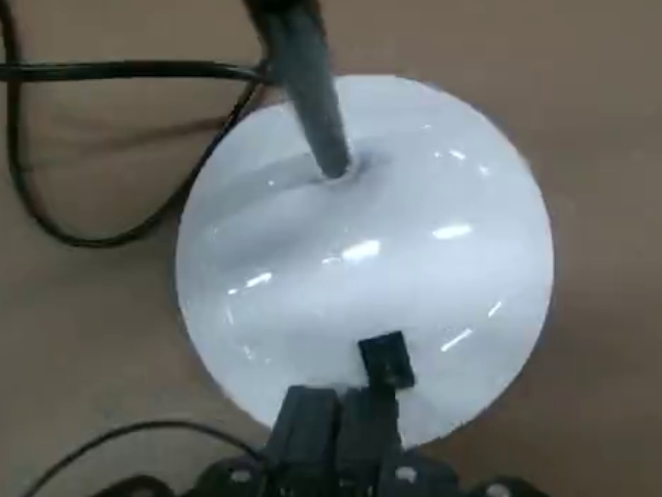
the stem at (309, 85) vs the dark switch at (387, 359) nearer camera = the stem
the dark switch at (387, 359) to the stem at (309, 85) dist = 9.6 cm
measured depth of point (44, 360) = 22.0 cm
viewer distance to point (652, 78) = 20.2 cm
point (484, 376) distance to camera = 19.0 cm
